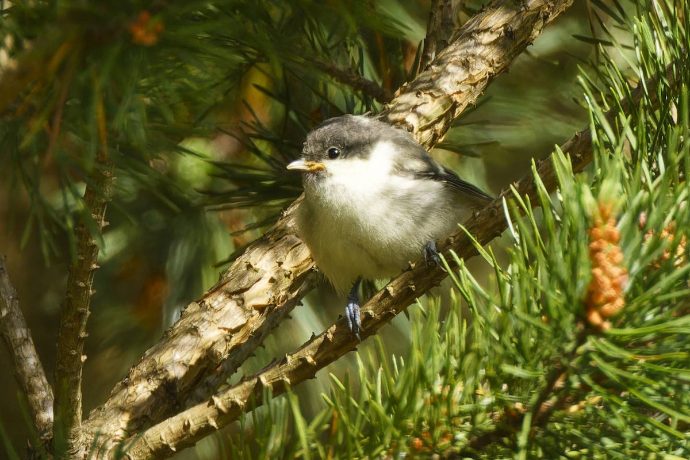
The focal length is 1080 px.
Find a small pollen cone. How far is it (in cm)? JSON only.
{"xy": [605, 271], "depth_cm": 30.4}
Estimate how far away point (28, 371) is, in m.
0.41
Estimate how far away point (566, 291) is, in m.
0.31
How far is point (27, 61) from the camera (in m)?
0.30
